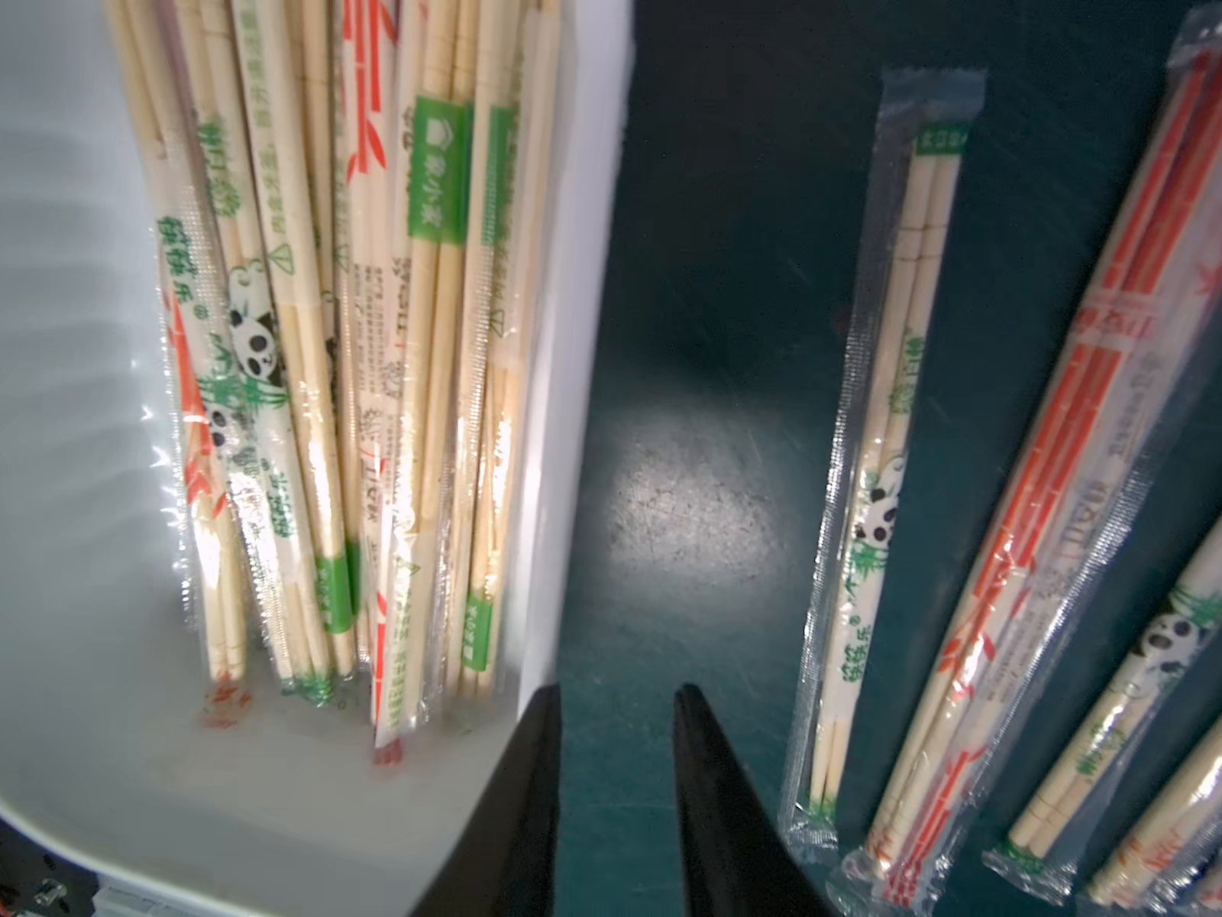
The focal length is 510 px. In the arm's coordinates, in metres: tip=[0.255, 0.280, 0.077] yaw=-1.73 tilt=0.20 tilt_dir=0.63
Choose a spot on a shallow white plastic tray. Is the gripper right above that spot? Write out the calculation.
Shallow white plastic tray: at (37, 651)
Spot straight below the gripper: (637, 548)
Error right in the picture ≈ -0.169 m
Error up in the picture ≈ -0.023 m
Picture right, in the arm's axes = (cos(yaw), sin(yaw)) = (cos(-1.73), sin(-1.73)) = (-0.159, -0.987)
Picture up, in the arm's axes = (-sin(yaw), cos(yaw)) = (0.987, -0.159)
Move = error right * picture right + error up * picture up = -0.169 * (-0.159, -0.987) + (-0.023) * (0.987, -0.159) = (0.004, 0.170) m
Goal = tip + move = (0.255, 0.280) + (0.004, 0.170) = (0.259, 0.450) m
Length of the move = sqrt(0.004^2 + 0.170^2) = 0.170 m
Lined up (within 0.02 m)? 0.170 >= 0.02, so no
